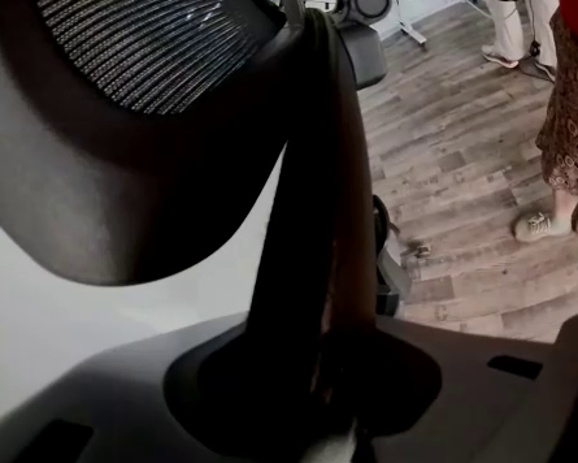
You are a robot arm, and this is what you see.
Operator: How far from the camera would you say the spot at pixel (448,156) is? Tell me briefly.
Robot: About 82.2cm.
Operator: I need to know: is the spot at pixel (373,133) nearer the camera than the spot at pixel (418,163) is? (yes/no)
Robot: no
Operator: What is the depth value of the spot at pixel (405,108)? Tell me briefly.
Robot: 108.7cm or so.
Operator: From this vantage point, how far off is the spot at pixel (461,121)? Tell me briefly.
Robot: 78.6cm from the camera.
Operator: Length of the straight line joining the spot at pixel (405,108) and the spot at pixel (448,156)? Tell me briefly.
Robot: Looks like 53.5cm.
Operator: How far do you reckon the spot at pixel (461,121) is from the spot at pixel (425,124)? Tell me briefly.
Robot: 22.6cm
Operator: I want to know how far the spot at pixel (405,200) is from the camera. Tell me briefly.
Robot: 96.4cm, roughly.
